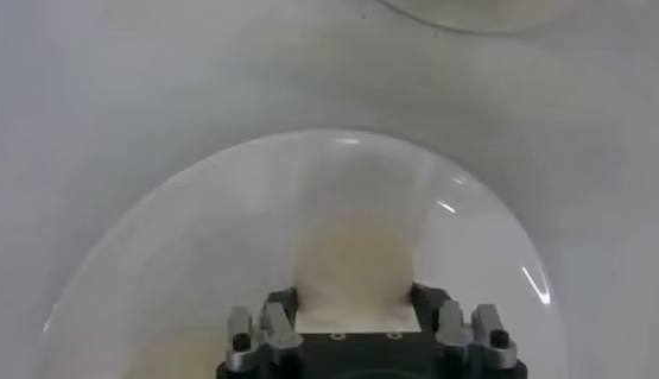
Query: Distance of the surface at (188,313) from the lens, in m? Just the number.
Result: 0.218
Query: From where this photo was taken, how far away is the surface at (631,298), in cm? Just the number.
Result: 29.2
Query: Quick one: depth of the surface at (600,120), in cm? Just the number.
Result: 28.9
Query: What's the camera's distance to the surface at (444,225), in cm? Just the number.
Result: 24.3
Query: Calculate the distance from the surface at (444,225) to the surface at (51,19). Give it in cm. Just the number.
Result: 25.1
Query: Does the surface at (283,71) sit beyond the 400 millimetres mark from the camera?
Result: no
